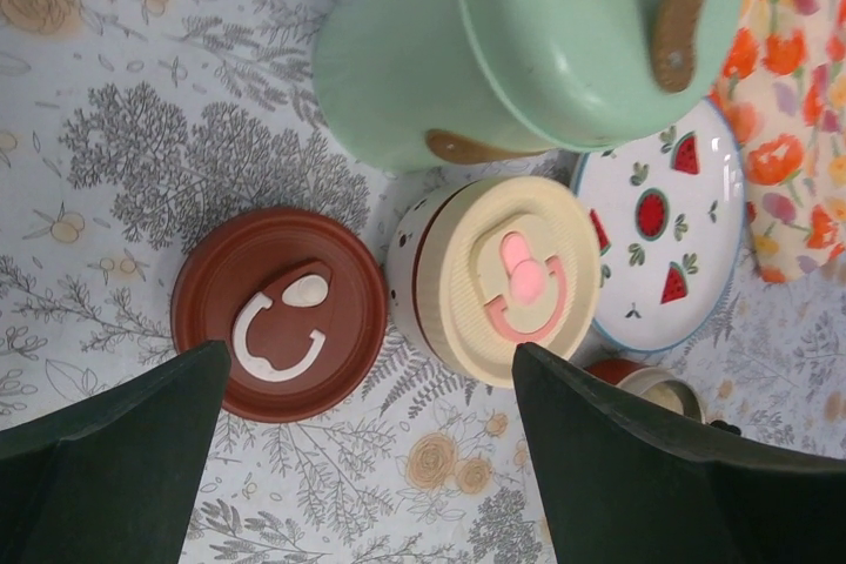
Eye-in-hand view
Which side of the dark red lid needs a block so the mint-green cylinder @ (x=489, y=82) can't slide sideways into it, left or right, from the camera's view?
right
A laser rangefinder at the camera fires one pulse that strikes both the mint-green cylinder @ (x=489, y=82) and the dark red lid. Does the reflection off the mint-green cylinder @ (x=489, y=82) come back later?
no
When passing the dark red lid over to the mint-green cylinder @ (x=489, y=82), does the object travel rightward in the photo?
yes
